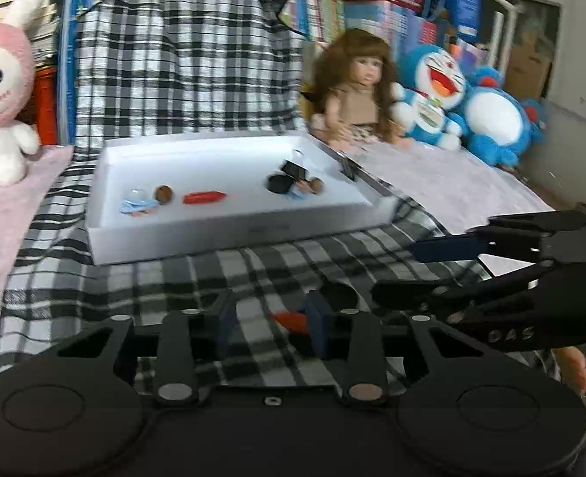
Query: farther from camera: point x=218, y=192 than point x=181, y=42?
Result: No.
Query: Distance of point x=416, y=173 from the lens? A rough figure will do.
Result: 51cm or so.
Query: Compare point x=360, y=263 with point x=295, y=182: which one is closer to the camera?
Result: Point x=360, y=263 is closer to the camera.
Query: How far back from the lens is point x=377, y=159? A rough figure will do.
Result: Point x=377, y=159 sits about 53cm away.
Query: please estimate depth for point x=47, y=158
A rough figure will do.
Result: 39cm.
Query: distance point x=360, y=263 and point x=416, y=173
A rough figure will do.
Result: That's roughly 30cm.
